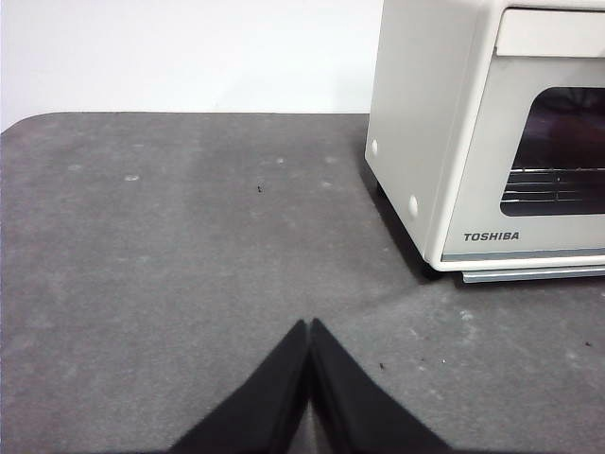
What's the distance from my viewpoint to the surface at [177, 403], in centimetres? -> Approx. 24.3cm
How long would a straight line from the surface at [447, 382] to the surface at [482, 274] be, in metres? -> Approx. 0.100m
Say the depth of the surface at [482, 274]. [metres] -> Approx. 0.328m
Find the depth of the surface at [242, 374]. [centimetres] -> Approx. 26.2cm
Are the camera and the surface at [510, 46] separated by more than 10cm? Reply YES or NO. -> YES
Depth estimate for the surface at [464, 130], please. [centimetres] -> Approx. 26.4cm
